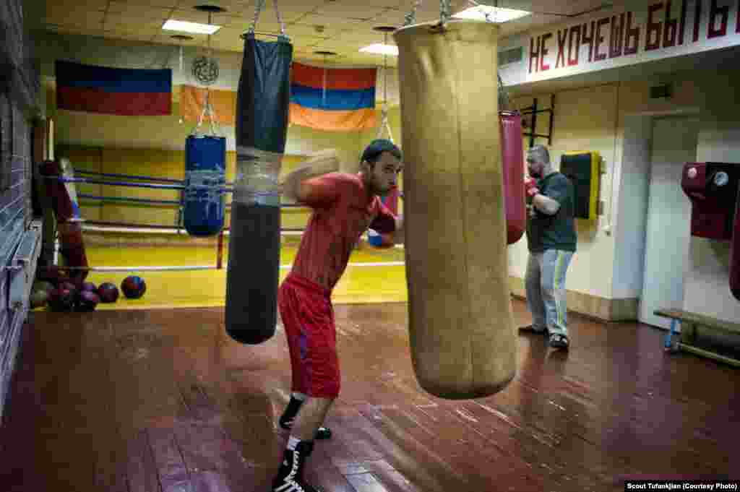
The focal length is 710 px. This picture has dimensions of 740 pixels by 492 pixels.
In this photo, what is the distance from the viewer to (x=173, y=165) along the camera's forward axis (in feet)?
38.9

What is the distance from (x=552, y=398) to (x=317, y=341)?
1993mm

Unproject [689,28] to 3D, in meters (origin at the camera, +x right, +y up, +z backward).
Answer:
(2.20, 1.50, -4.88)

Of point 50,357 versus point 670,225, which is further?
point 670,225

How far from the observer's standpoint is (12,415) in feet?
11.6

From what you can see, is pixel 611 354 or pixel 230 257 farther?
pixel 611 354

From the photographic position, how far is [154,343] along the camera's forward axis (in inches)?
204

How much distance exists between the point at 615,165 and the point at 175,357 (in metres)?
4.30

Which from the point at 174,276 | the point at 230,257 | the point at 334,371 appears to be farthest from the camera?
the point at 174,276

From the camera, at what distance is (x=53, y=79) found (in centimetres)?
910

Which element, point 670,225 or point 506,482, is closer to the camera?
point 506,482

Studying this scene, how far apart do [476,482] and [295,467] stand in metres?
0.77

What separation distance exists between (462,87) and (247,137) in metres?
1.76

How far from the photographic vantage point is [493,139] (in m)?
2.04

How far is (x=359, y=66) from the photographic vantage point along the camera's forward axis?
384 inches

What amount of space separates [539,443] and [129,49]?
7323 mm

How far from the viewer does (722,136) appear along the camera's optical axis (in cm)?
546

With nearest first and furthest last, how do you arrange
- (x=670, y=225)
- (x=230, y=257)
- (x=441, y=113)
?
(x=441, y=113), (x=230, y=257), (x=670, y=225)

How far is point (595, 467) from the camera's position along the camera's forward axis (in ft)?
10.3

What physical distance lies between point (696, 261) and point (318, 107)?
4549mm

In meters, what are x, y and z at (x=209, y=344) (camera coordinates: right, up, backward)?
(-1.19, -0.73, -5.22)

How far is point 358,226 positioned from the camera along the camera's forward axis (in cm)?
279

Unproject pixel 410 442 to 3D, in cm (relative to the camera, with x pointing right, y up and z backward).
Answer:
(19, -94, -338)
